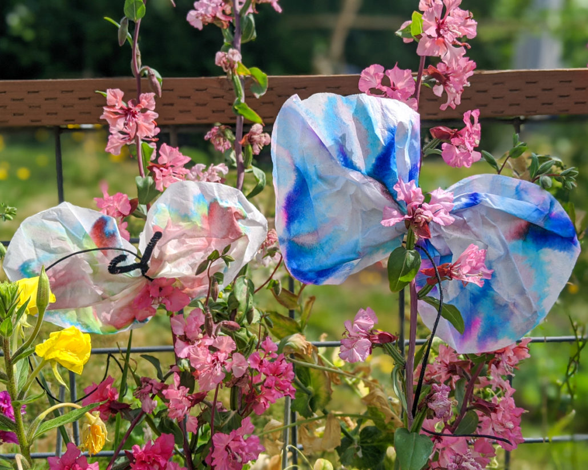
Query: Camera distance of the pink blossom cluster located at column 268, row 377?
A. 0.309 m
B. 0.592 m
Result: B
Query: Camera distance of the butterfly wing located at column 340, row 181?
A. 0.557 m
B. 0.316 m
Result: A
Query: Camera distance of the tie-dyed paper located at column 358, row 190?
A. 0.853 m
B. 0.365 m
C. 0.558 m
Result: C
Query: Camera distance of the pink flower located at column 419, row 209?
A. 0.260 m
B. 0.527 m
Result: B
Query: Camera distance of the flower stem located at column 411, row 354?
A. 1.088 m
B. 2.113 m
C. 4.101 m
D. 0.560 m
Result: D
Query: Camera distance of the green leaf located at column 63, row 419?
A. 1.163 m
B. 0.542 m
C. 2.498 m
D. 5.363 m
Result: B
